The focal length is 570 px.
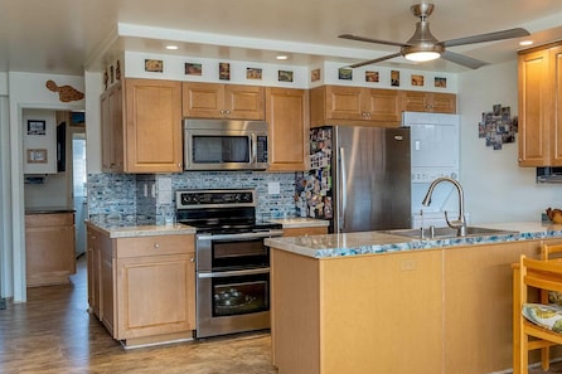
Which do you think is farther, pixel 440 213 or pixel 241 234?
pixel 440 213

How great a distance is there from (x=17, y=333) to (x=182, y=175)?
1918mm

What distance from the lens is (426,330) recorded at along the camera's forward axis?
335cm

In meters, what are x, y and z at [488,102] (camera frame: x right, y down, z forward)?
(1.94, -0.79, 5.28)

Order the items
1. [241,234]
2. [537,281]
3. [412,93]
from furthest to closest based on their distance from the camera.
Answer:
[412,93]
[241,234]
[537,281]

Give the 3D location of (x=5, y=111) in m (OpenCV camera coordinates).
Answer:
(-2.98, -0.82, 6.21)

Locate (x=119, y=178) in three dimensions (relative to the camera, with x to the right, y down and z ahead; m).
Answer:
(-1.60, -0.09, 5.67)

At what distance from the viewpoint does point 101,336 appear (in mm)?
4665

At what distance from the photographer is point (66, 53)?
16.8 ft

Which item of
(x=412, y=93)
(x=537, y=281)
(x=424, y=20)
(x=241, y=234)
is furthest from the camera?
(x=412, y=93)

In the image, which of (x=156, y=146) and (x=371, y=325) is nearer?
(x=371, y=325)

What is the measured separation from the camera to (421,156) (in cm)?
546

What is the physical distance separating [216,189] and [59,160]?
382 centimetres

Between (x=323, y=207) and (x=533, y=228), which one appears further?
(x=323, y=207)

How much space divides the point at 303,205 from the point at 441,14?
2262mm

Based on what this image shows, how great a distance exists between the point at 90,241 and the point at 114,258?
3.73ft

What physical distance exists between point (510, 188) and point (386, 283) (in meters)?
2.38

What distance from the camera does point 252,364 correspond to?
153 inches

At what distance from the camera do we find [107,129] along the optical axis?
535cm

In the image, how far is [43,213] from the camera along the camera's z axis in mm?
7164

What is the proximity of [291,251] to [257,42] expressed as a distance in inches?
81.1

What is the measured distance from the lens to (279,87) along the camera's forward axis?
5188mm

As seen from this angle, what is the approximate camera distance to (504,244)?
361 cm
